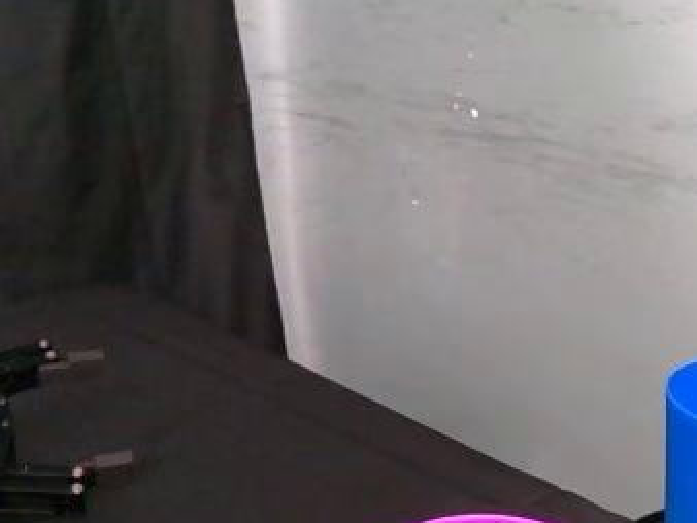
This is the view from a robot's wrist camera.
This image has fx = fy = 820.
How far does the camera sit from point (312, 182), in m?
1.099 m.
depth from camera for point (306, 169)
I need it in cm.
Looks like 110.0 cm.
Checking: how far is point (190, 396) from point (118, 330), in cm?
Straight line: 17.1 cm.
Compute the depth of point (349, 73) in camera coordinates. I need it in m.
Estimated at 0.996 m.
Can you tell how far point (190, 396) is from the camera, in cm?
66.9 cm from the camera.
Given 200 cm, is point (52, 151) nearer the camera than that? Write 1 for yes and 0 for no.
1
